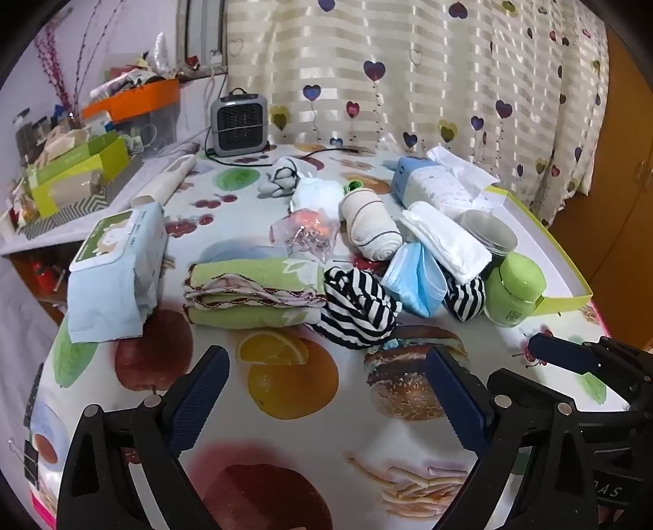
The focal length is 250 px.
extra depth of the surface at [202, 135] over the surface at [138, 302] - 0.42 m
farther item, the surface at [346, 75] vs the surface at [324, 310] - the surface at [346, 75]
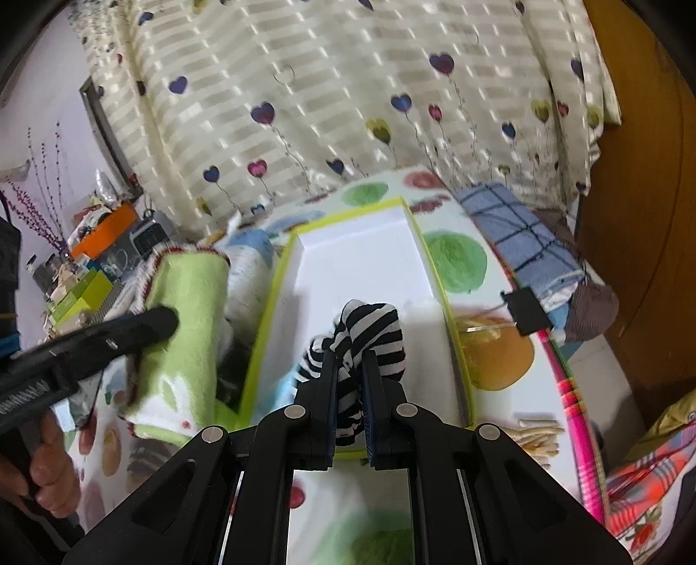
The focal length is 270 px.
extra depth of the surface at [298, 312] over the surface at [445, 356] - 0.12 m
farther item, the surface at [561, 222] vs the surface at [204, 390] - the surface at [561, 222]
